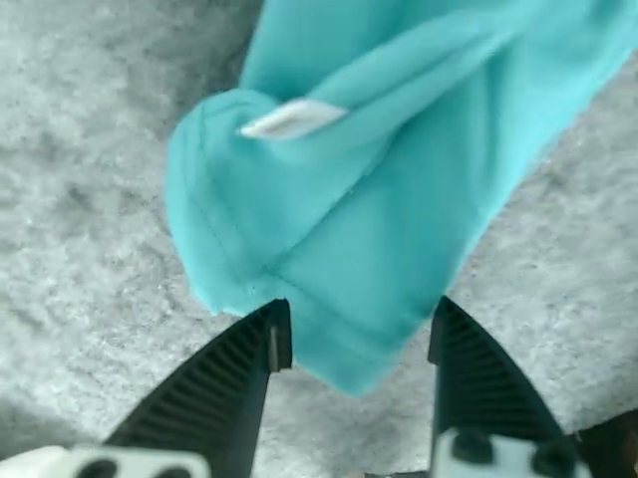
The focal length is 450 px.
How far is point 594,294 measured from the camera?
0.175 m

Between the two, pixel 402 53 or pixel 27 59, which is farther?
pixel 27 59

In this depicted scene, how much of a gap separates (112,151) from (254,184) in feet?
0.151

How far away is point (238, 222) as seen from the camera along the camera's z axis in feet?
0.416

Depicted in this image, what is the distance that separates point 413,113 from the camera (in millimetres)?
108

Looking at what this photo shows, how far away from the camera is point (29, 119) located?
12.6 centimetres

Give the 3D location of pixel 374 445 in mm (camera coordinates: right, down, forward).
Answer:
(29, 104, 228)

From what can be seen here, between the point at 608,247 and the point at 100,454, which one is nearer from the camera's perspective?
the point at 100,454

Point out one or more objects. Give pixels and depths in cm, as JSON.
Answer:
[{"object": "teal shirt", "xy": [379, 199], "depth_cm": 12.6}]

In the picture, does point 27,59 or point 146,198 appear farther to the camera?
point 146,198

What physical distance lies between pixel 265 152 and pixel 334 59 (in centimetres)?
2.8

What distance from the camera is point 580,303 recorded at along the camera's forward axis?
17.8 cm

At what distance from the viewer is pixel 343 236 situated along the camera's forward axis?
0.434 ft

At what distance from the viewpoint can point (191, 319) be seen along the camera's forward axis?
172 millimetres

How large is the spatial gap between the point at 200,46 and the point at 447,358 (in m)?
0.097

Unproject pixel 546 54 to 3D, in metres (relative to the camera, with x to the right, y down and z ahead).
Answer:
(0.052, -0.042, 0.103)

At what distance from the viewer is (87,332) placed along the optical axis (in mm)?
174
